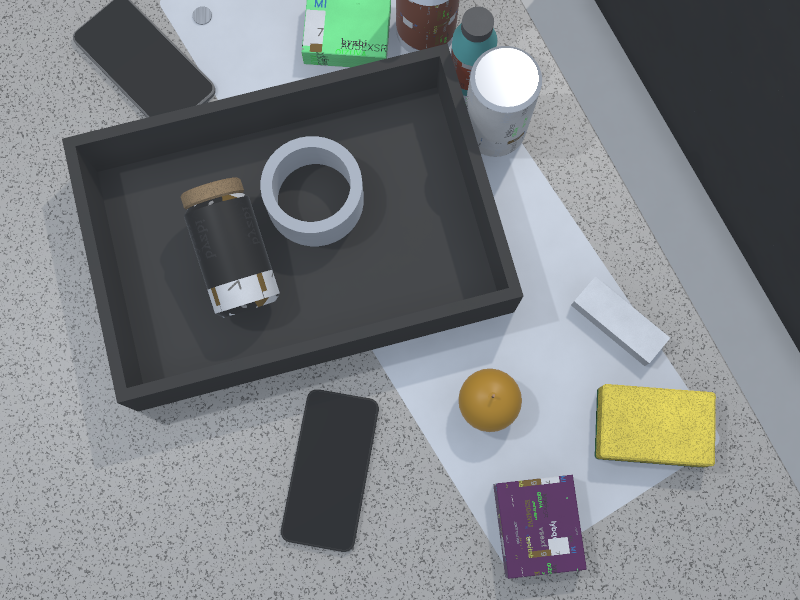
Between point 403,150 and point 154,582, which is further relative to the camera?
point 403,150

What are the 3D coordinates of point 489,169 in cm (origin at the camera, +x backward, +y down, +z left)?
(-102.3, -13.3, -9.2)

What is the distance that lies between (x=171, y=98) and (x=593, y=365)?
1.662 feet

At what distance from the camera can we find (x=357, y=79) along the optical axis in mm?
969

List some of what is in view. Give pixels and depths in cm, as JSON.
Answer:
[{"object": "box", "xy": [346, 32], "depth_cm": 102.3}]

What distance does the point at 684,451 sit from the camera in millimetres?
932

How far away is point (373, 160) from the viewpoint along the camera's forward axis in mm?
1021

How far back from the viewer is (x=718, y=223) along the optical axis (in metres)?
1.70

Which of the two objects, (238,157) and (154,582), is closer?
(154,582)

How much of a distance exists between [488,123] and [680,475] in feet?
1.26

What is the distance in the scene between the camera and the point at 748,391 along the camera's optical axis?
1637 mm

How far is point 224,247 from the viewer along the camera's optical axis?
92.3 cm

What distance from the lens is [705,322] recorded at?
1.66 m

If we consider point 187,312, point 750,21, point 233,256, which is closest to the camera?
point 233,256

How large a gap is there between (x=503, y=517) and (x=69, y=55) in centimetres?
64.8

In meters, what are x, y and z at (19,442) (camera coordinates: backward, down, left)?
(-0.962, 0.137, 0.366)

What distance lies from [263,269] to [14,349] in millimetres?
266

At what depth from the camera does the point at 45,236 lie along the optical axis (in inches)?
39.61
